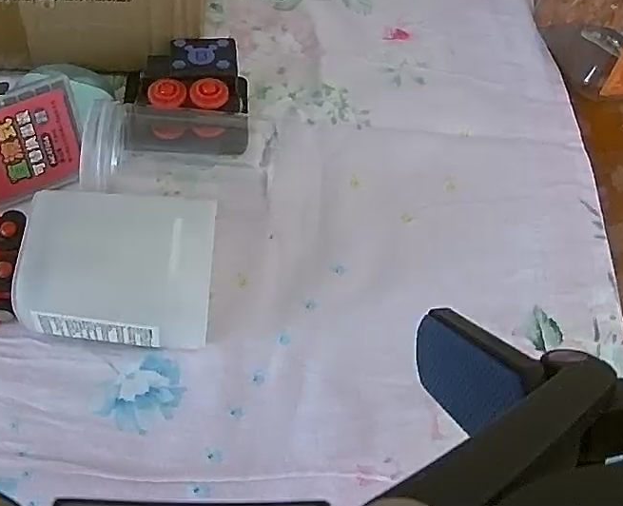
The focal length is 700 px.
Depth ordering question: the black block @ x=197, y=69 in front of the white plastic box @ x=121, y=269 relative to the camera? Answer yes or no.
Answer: No.
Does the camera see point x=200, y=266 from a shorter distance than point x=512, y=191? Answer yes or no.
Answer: Yes.
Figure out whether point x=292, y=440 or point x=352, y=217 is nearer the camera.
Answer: point x=292, y=440
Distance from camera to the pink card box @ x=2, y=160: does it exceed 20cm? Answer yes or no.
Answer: Yes.
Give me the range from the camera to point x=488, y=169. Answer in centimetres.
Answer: 39.8
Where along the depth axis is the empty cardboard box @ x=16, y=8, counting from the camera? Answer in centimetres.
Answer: 33.6
